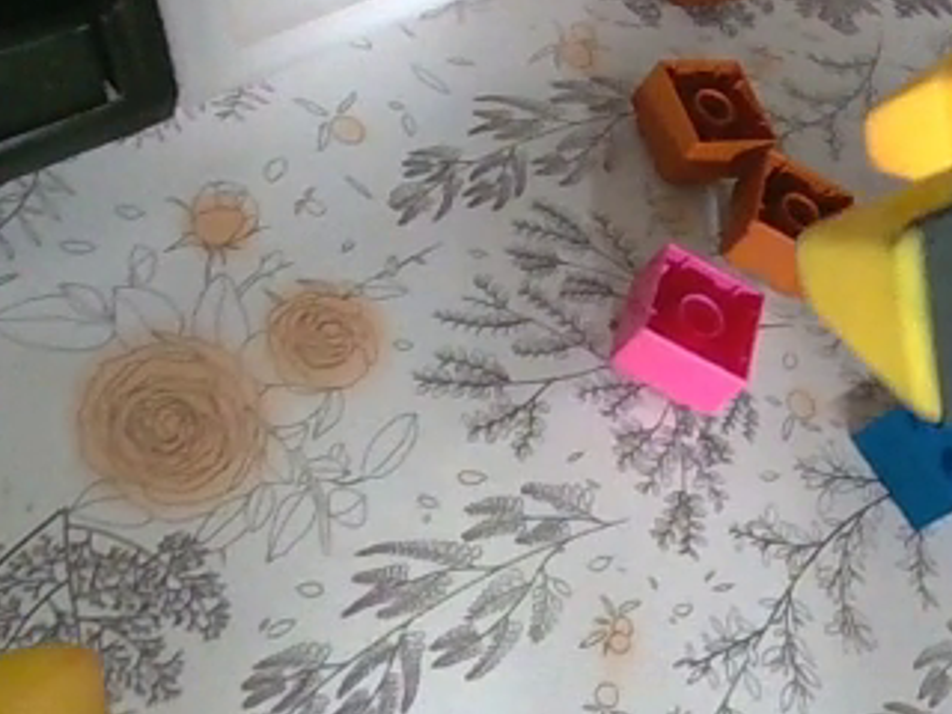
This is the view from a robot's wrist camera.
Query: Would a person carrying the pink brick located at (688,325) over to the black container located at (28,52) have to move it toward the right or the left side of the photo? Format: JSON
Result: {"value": "left"}
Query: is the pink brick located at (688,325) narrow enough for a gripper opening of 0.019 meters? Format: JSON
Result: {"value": false}
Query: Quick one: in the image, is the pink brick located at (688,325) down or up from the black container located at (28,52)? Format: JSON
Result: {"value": "down"}
